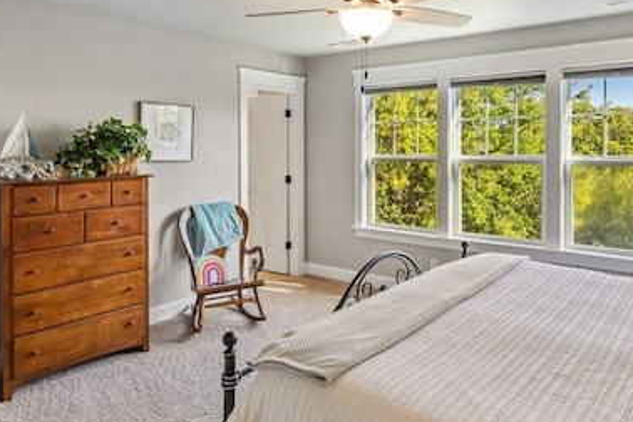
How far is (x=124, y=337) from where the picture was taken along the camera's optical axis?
156 inches

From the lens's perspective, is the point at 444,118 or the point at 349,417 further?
the point at 444,118

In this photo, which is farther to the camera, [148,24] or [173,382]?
[148,24]

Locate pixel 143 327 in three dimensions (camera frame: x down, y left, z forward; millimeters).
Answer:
(839, 1214, 4060)

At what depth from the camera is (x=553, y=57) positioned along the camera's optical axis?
4.32 metres

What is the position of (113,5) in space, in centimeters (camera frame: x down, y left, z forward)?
(-140, 138, 415)

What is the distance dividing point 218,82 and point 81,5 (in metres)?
1.35

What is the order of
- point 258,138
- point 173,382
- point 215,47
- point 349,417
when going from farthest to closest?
point 258,138 → point 215,47 → point 173,382 → point 349,417

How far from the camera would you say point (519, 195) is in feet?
15.4

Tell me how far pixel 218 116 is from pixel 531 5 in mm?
2863

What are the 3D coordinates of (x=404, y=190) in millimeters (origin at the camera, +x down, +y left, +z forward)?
(-204, -901, 5544)

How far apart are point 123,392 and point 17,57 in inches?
91.3

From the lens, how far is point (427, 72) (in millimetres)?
5166

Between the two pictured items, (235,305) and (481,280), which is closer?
(481,280)

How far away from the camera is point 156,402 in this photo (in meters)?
3.21

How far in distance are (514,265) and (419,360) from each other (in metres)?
1.47

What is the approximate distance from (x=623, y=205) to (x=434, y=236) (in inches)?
67.1

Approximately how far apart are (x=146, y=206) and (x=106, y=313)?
0.78 m

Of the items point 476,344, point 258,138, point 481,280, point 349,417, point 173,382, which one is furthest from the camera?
point 258,138

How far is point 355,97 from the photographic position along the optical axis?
5.80 m

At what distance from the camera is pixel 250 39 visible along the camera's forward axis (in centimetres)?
519

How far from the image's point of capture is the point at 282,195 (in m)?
6.45

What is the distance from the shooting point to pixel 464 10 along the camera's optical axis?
3.99 metres
